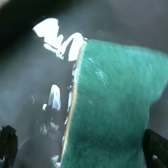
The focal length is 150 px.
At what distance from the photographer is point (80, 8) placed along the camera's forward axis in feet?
0.380

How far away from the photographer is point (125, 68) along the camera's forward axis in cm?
8.8

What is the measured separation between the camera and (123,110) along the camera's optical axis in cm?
9.0

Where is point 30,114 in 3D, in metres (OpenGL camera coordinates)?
(-0.043, -0.025, -0.122)

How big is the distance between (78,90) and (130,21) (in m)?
0.072

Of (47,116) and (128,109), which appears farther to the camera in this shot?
(47,116)

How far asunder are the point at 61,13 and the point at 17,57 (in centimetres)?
4.8

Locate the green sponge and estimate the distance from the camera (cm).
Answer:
(116, 102), 8.9 cm

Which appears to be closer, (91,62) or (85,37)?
(91,62)

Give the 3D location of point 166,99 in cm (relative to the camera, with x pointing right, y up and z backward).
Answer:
(6.7, -1.3, -12.5)

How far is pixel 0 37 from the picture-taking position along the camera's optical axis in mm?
107

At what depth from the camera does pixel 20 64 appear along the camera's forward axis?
11.8 cm

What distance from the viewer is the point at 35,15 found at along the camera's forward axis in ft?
0.361

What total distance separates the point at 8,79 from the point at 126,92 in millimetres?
90

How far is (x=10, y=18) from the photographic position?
0.104 meters

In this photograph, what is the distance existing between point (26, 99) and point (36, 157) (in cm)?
4.9

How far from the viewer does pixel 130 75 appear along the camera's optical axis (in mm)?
88
